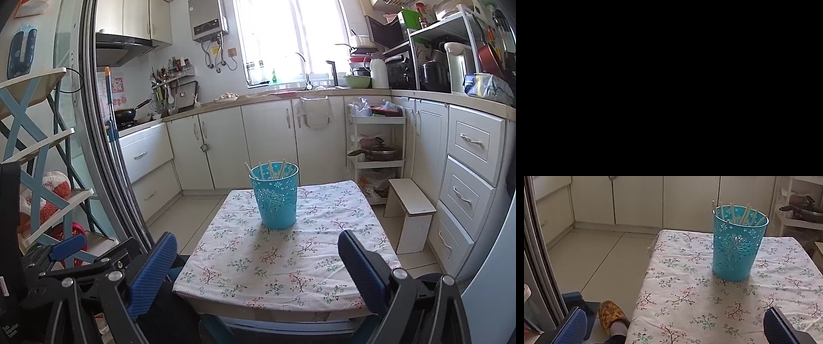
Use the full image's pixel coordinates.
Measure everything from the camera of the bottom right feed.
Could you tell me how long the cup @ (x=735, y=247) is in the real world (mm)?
195mm.

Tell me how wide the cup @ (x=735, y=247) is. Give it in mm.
115mm.

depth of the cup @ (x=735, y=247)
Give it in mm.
475mm.

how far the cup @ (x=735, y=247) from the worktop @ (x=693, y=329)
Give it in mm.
201mm.

